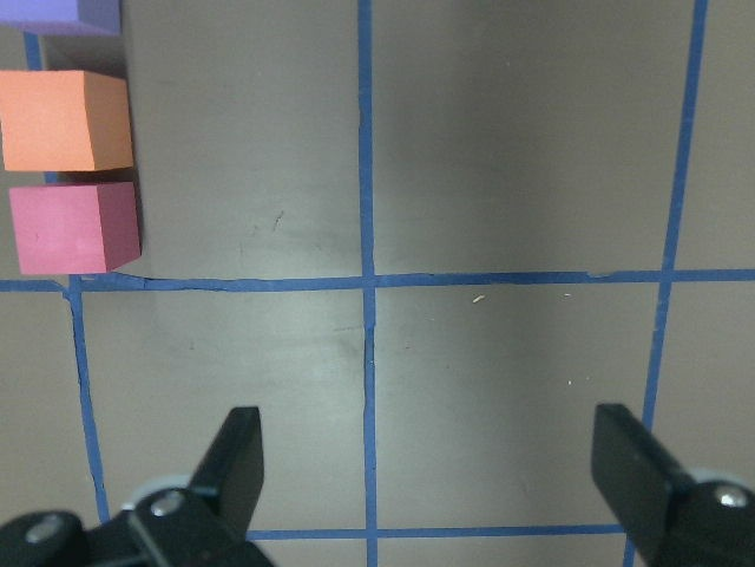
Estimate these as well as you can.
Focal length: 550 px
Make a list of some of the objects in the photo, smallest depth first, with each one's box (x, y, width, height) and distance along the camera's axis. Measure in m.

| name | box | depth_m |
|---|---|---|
| orange cube | [0, 71, 133, 100] | 0.353 |
| pink cube | [9, 183, 131, 92] | 0.372 |

